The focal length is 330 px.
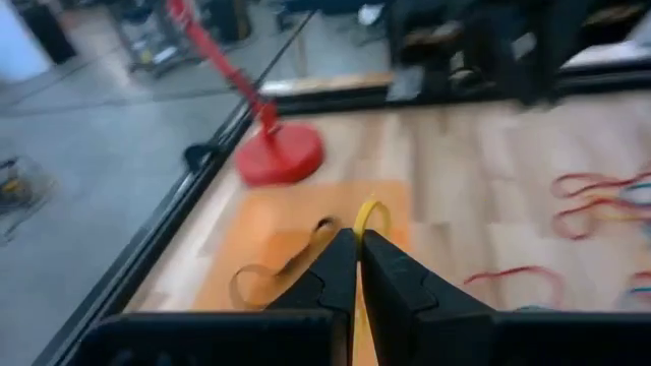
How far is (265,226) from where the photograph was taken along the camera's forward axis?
1.422ft

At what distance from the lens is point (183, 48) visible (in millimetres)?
3906

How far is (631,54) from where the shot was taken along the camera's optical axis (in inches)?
21.62

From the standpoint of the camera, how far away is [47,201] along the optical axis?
2261mm

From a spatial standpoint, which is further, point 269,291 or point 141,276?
point 141,276

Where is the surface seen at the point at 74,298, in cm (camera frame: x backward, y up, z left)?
(-155.8, -53.7, 121.3)

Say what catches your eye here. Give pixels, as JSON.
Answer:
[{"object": "yellow rubber band", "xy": [371, 216]}]

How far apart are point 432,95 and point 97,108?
3945mm

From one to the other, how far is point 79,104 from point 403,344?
459.6 cm

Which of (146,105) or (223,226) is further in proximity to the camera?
(146,105)

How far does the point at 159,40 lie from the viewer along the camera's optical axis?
12.672 feet

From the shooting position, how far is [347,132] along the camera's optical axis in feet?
1.882

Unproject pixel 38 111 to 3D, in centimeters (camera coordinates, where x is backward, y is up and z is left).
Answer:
(-365.7, 84.0, 325.8)

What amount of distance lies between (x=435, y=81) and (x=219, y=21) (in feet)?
12.535

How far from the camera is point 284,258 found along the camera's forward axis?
38.6 cm

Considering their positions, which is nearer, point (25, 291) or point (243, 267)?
point (243, 267)

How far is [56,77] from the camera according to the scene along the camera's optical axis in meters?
4.369

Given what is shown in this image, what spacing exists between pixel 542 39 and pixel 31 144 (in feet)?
13.248
